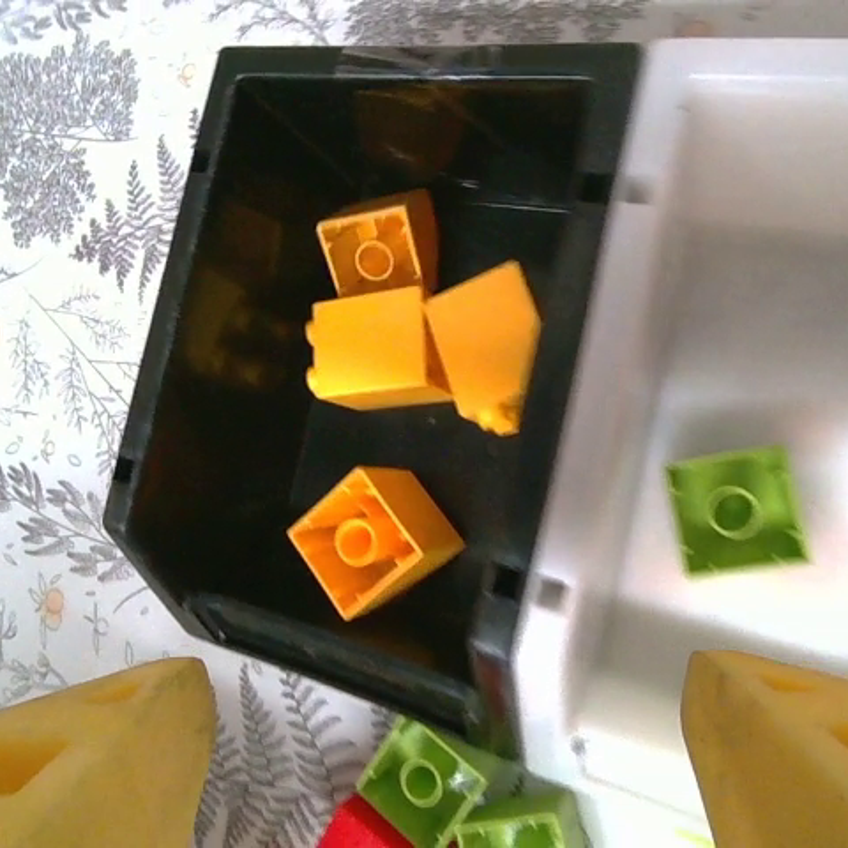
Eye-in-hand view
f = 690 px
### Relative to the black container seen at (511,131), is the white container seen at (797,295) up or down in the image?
Down.

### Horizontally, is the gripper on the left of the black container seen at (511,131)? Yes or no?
Yes.

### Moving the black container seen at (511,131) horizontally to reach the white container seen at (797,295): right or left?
Right.

